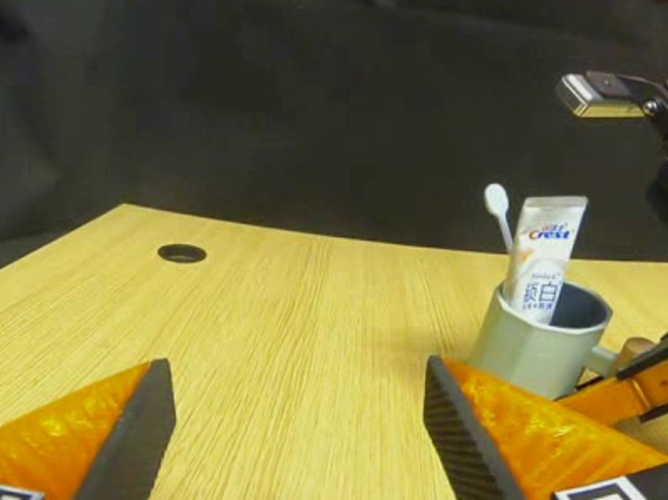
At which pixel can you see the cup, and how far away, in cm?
[539, 343], 33.2 cm

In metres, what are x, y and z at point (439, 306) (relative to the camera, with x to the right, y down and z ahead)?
(0.112, 0.072, 0.567)

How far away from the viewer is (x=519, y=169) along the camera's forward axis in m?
0.661

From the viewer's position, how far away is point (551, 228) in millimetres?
318

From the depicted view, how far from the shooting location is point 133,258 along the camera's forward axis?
580 millimetres

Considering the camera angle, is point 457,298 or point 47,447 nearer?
point 47,447

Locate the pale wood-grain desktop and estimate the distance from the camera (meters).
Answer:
(262, 326), 0.483 meters

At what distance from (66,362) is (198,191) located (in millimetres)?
404

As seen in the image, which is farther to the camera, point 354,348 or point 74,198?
point 74,198

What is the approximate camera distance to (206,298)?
20.55 inches

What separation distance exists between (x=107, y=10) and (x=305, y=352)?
21.34 inches

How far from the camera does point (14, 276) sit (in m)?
0.481

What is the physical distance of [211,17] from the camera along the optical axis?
0.600 m

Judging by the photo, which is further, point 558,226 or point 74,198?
point 74,198

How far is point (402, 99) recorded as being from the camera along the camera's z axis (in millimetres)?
631

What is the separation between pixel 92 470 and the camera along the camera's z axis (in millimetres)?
96

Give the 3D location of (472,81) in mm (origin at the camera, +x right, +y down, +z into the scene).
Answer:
(174, -228, 610)

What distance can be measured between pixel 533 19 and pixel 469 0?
84 millimetres

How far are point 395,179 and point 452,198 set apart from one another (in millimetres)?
81
